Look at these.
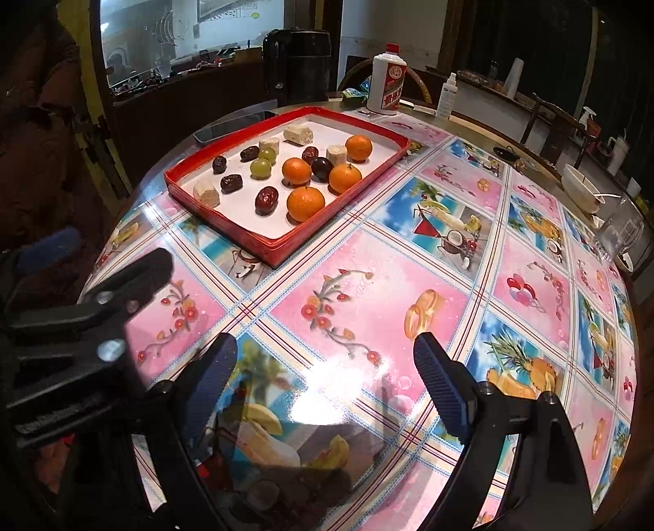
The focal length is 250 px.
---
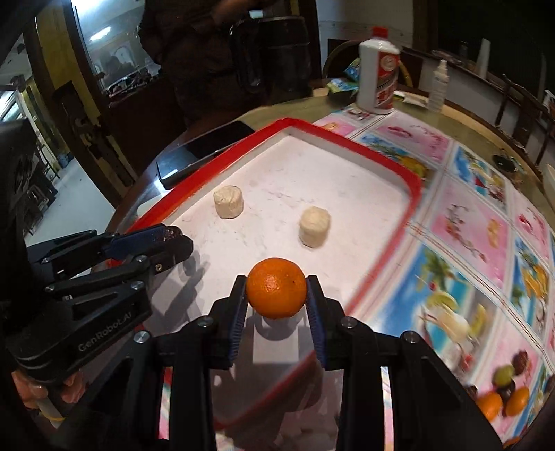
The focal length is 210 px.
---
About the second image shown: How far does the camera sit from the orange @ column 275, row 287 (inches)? I'd say 4.0 inches.
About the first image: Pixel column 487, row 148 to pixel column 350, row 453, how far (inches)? Approximately 25.7 inches.
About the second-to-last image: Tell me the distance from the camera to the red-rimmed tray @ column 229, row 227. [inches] Around 8.1 inches.
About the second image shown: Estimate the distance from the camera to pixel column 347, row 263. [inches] It's roughly 6.9 inches from the lens.
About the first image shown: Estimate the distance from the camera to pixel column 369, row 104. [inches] Close to 19.6 inches.
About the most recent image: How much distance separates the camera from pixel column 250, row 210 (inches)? 8.6 inches, roughly.
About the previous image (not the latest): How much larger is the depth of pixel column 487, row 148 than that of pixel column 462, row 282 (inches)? I'd say 9.9 inches.
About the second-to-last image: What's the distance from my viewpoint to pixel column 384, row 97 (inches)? Depth: 18.1 inches.
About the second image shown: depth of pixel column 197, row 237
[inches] 8.2 inches or so.
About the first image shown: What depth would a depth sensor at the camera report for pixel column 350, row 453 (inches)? Estimated at 5.0 inches.
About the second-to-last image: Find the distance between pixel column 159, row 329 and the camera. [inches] About 6.5 inches from the camera.
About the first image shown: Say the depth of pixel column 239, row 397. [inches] Roughly 5.6 inches from the viewpoint.
